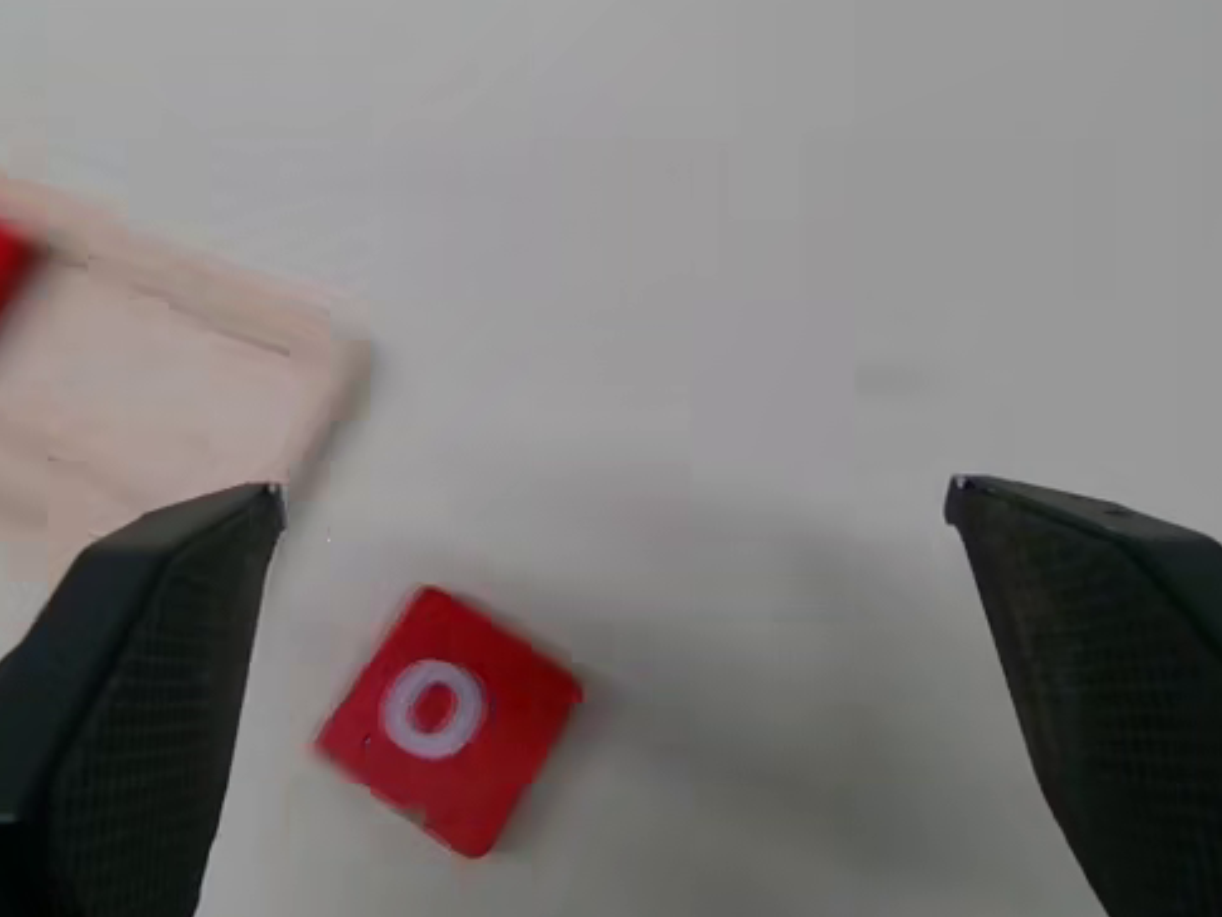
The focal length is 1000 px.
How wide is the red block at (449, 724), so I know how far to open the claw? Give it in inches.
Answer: Close to 1.2 inches.
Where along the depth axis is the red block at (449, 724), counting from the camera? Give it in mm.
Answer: Approximately 154 millimetres.
